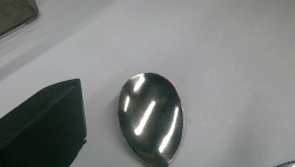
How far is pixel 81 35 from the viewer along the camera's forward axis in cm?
19.1

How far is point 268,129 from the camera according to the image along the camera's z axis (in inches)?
5.70

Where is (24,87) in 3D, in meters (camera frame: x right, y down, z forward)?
(-0.072, 0.002, 0.162)

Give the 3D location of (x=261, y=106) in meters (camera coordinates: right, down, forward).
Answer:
(0.073, 0.015, 0.155)

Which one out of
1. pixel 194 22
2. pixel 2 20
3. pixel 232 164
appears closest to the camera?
pixel 232 164

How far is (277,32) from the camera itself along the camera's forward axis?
7.88 inches

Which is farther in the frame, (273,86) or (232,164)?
(273,86)

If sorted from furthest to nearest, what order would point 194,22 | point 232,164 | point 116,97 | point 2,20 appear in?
1. point 194,22
2. point 2,20
3. point 116,97
4. point 232,164

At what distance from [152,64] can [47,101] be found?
0.352 feet

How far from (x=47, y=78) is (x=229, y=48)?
12.6cm

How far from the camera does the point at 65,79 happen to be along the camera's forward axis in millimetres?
166

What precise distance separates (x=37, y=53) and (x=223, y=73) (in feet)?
0.41

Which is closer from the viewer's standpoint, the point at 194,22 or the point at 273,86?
the point at 273,86

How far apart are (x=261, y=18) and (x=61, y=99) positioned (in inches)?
7.59

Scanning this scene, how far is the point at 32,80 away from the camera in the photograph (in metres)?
0.17

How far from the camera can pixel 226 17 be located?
0.688 ft

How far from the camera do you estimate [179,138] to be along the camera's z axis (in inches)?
5.41

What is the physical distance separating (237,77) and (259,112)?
2.9 centimetres

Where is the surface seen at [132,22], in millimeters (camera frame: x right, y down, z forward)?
(-11, -47, 201)

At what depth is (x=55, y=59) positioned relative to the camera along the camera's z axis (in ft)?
0.58

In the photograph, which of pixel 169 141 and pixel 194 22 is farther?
pixel 194 22

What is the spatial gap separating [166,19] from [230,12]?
0.06 m

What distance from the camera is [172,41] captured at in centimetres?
18.9
